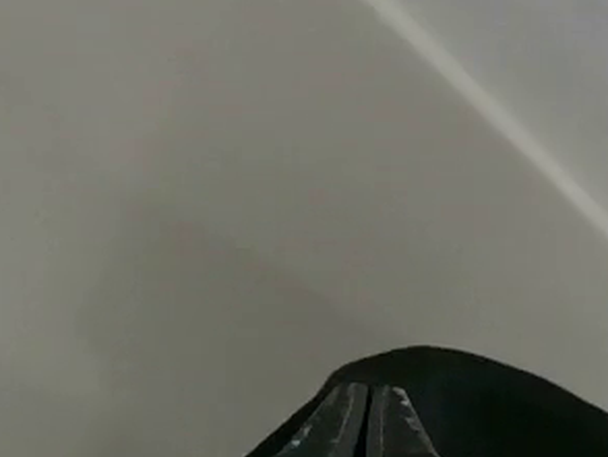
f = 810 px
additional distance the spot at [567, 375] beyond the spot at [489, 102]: 9.1 centimeters
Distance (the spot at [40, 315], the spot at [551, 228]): 31.1 centimeters
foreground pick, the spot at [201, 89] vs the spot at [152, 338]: the spot at [201, 89]
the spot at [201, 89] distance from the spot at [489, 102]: 15.9 centimeters
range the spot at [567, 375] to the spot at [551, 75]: 21.7 centimeters
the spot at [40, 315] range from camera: 48.5 centimeters
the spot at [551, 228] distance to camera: 49.3 centimeters
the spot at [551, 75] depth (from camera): 45.6 centimeters
